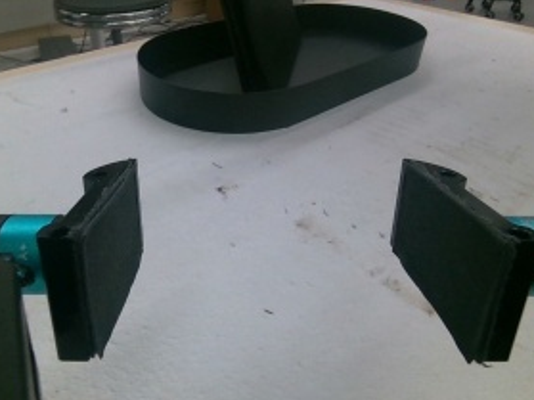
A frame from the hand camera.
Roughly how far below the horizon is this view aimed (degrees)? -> 38
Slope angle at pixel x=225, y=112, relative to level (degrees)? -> 86
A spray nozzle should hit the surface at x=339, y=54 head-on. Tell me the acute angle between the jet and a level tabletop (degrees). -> 90
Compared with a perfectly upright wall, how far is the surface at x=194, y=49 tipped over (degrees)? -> 18
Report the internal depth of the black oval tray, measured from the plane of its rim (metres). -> 0.029
